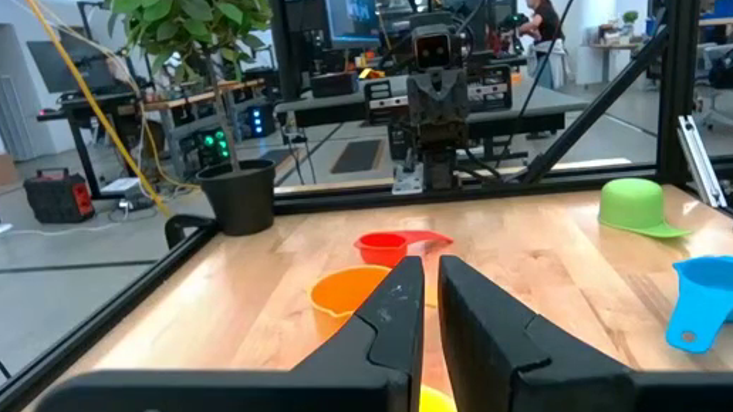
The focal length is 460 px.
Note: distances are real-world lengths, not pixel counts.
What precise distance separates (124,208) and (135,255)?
129.5cm

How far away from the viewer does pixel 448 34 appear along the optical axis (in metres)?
0.560

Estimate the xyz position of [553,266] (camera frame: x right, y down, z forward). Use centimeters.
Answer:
(20.8, 6.7, 50.2)

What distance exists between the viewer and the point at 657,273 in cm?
45.8

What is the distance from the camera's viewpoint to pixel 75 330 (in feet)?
1.544

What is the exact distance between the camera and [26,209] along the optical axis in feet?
14.954

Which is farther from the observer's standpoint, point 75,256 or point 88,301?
point 75,256

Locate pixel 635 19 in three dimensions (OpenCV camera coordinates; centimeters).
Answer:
(301.1, -208.9, 495.3)

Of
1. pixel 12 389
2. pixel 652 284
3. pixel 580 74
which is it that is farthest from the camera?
pixel 580 74

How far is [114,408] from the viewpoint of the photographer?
3.7 centimetres

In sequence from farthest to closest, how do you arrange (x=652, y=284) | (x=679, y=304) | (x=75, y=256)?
(x=75, y=256) > (x=652, y=284) > (x=679, y=304)

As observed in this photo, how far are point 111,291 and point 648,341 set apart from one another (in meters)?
2.866

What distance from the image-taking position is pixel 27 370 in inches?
16.23

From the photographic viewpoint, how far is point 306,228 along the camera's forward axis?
721 mm

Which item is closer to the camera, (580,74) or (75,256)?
(75,256)

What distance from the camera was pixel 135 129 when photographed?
423.0cm

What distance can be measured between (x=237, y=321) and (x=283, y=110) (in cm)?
79.1

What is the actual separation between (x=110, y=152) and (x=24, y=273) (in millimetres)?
1955

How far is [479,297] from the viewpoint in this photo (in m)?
0.082

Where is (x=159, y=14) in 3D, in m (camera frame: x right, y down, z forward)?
(-0.247, -0.229, 0.558)

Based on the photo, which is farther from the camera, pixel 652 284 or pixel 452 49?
pixel 452 49

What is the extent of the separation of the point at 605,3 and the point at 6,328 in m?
5.942

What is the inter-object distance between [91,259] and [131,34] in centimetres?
307.2
